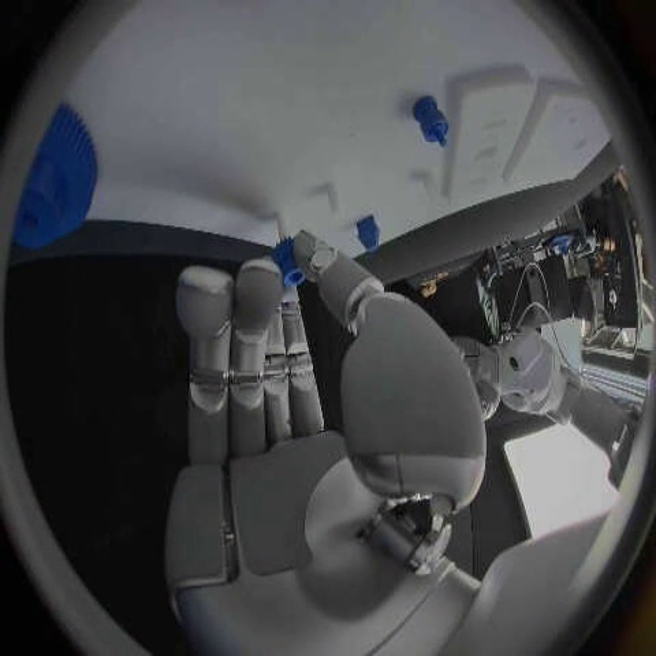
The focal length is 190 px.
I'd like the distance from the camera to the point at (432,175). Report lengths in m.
0.112 m

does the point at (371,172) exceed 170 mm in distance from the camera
No

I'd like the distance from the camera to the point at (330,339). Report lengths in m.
0.957 m

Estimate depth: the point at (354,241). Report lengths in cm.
20.7 cm

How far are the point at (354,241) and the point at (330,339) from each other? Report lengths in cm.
76.1 cm

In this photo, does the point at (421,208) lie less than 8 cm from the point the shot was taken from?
No

